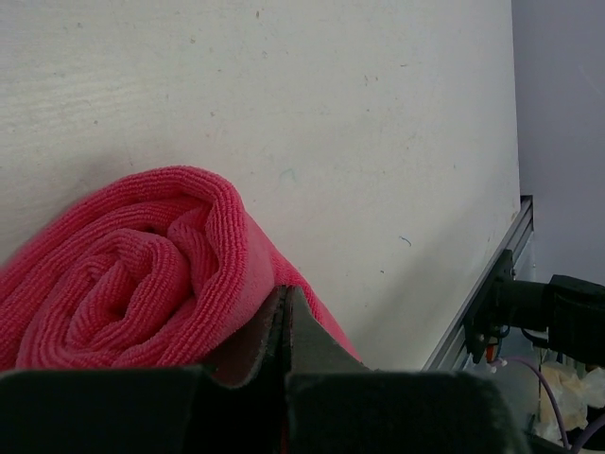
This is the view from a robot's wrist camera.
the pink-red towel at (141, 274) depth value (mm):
110
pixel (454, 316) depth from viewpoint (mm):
419
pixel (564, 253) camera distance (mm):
703
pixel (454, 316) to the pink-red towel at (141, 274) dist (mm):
387
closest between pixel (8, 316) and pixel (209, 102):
pixel (8, 316)
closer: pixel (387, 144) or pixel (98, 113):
pixel (98, 113)
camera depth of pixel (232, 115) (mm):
174
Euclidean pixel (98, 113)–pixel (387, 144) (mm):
208
